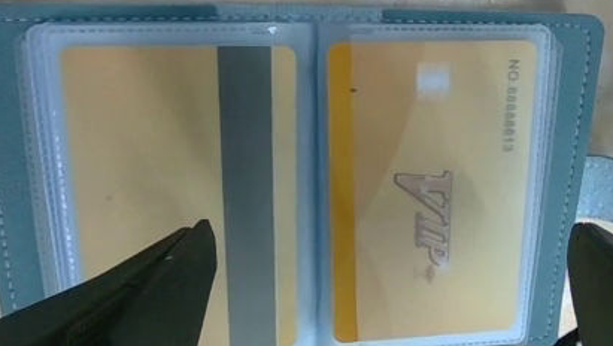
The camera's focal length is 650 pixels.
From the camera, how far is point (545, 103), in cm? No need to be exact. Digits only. 16
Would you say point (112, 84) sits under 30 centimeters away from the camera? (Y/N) Y
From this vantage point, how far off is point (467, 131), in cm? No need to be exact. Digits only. 17
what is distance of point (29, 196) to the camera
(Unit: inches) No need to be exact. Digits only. 7
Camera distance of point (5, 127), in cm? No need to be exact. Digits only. 16
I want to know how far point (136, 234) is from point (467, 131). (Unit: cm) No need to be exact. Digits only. 9
